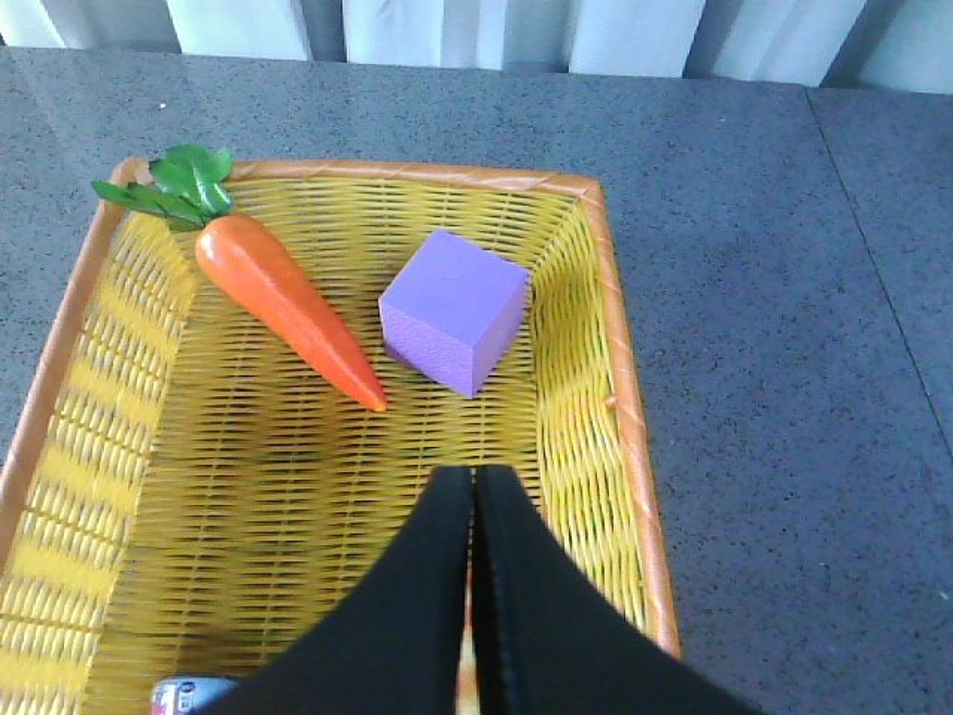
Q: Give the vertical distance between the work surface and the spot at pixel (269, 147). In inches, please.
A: 0.0 inches
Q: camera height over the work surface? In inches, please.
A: 15.4 inches
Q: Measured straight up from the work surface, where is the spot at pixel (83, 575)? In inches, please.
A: 1.3 inches
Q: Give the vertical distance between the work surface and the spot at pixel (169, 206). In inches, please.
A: 2.9 inches
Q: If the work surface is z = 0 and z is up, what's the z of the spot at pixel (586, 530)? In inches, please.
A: 1.4 inches
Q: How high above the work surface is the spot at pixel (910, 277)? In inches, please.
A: 0.0 inches
